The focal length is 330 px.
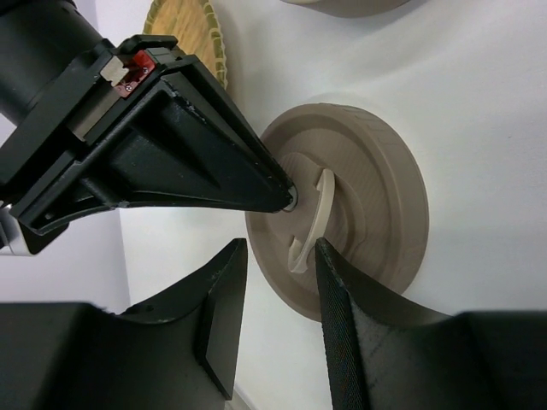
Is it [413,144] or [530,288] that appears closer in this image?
[530,288]

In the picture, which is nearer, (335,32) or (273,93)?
(335,32)

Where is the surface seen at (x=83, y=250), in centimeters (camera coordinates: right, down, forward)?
(-30.9, 7.2, 52.6)

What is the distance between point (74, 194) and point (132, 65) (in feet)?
0.233

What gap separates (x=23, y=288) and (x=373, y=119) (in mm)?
547

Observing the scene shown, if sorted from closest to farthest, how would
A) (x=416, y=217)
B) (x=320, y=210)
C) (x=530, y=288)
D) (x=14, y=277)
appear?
(x=530, y=288) < (x=416, y=217) < (x=320, y=210) < (x=14, y=277)

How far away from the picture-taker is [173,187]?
159 millimetres

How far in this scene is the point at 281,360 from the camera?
237 mm

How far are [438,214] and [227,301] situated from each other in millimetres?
96

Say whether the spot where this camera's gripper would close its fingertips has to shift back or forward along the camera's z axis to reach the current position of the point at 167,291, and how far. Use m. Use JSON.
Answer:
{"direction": "back", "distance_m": 0.060}

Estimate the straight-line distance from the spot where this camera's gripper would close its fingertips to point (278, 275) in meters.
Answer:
0.060

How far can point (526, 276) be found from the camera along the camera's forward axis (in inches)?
4.66

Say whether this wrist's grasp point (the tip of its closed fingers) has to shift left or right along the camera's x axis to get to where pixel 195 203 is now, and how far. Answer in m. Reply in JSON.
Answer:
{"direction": "left", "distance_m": 0.041}

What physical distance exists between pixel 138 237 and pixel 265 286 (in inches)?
11.62

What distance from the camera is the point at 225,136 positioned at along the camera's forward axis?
5.65 inches

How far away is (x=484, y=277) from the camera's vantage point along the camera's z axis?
0.129 metres

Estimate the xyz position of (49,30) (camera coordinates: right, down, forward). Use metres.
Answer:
(-0.091, -0.070, 0.132)

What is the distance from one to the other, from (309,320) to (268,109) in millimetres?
139

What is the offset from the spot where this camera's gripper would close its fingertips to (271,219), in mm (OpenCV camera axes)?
(-5, -11, 54)

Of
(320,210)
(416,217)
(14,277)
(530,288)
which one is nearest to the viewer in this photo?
(530,288)

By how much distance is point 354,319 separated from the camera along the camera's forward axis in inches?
2.82

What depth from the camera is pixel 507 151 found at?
0.119 meters

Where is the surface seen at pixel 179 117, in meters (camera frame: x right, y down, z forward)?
(-0.041, -0.037, 0.140)

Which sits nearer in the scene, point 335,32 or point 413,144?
point 413,144

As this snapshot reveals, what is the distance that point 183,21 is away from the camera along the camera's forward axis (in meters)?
0.274

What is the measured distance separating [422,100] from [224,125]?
0.280ft

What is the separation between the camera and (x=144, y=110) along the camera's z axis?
0.436 feet
